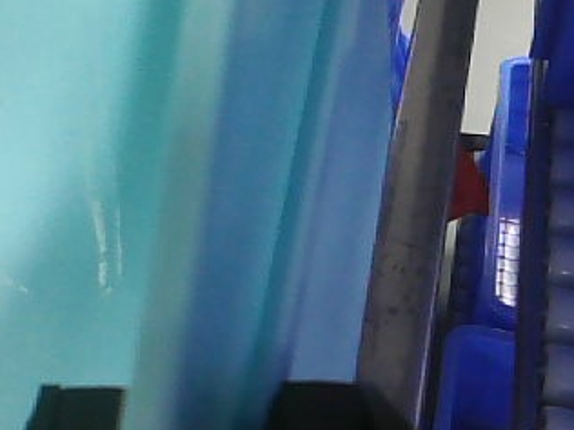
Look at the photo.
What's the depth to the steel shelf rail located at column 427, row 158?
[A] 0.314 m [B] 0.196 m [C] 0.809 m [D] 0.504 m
D
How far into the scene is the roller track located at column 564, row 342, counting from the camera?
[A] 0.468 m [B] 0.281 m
A
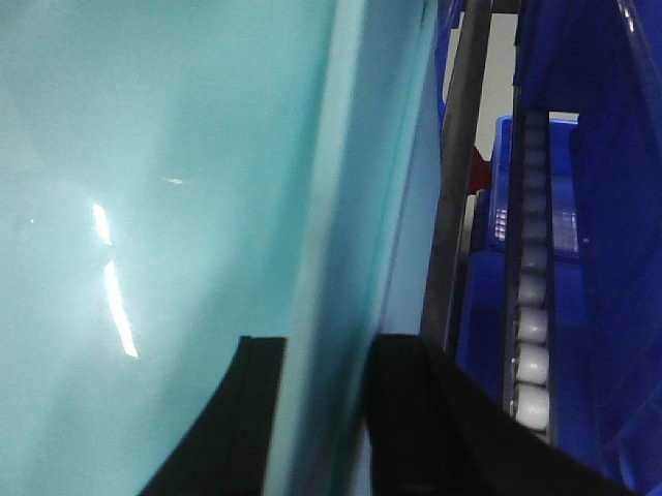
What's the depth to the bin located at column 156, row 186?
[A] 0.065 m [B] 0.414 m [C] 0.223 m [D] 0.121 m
C
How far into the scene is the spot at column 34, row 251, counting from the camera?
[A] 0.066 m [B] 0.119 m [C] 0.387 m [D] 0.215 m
D
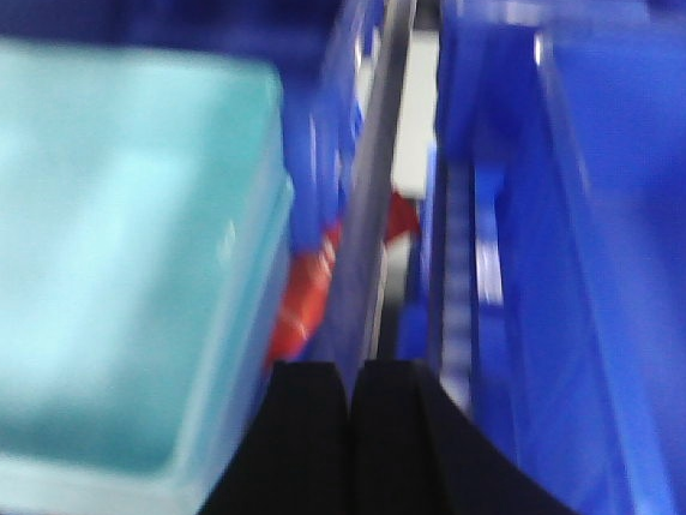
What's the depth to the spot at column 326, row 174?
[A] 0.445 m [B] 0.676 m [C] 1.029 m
A
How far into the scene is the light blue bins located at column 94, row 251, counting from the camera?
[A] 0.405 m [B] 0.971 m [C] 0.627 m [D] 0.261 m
A
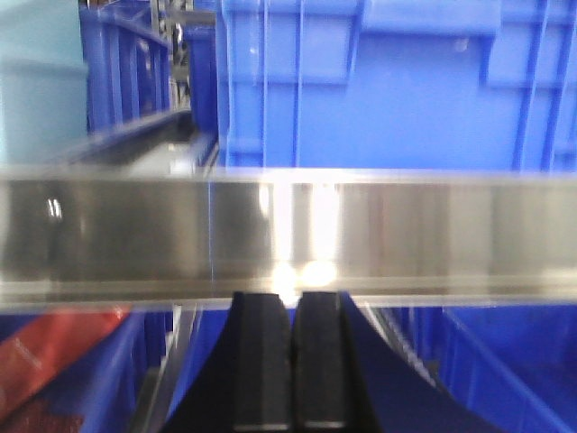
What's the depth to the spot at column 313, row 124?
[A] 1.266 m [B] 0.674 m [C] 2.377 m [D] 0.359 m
D
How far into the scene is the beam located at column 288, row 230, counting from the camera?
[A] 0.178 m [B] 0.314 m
B
